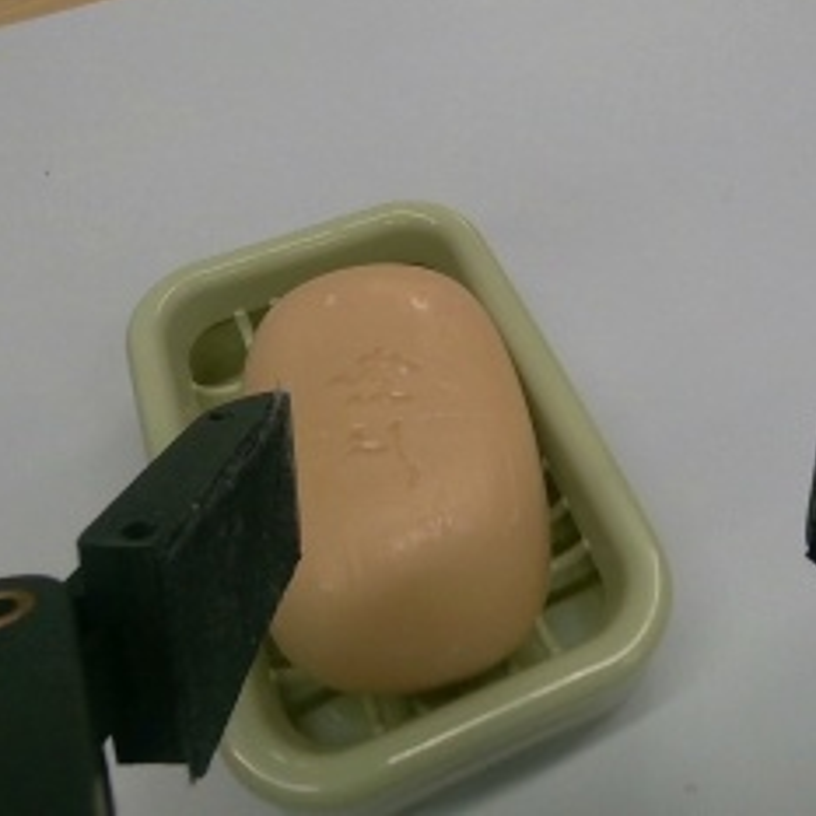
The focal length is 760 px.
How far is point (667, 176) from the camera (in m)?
0.23
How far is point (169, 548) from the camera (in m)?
0.07
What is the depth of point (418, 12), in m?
0.28
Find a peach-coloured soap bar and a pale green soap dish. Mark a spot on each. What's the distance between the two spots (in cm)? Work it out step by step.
Peach-coloured soap bar: pixel (408, 478), depth ~ 13.1 cm
Pale green soap dish: pixel (618, 516), depth ~ 14.3 cm
Gap in the image plane ~ 3.9 cm
Depth gap = 14.3 - 13.1 = 1.2 cm
Straight-line distance = sqrt(gap in the image plane**2 + depth gap**2) = sqrt(3.9**2 + 1.2**2) = 4.1 cm
